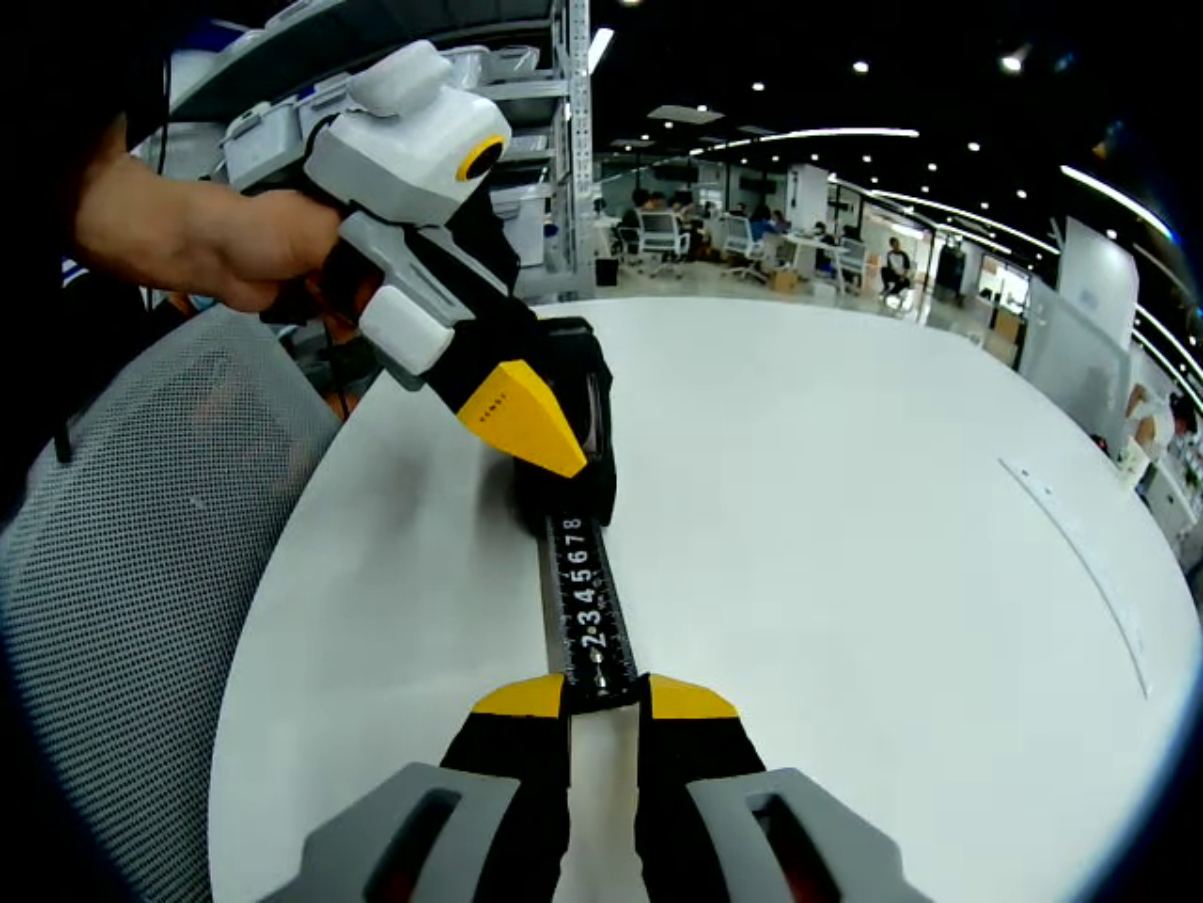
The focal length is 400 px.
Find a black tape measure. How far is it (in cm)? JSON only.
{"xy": [598, 663], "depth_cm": 11.6}
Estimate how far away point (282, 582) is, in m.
0.16
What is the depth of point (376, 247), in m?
0.11
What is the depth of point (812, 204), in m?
4.33
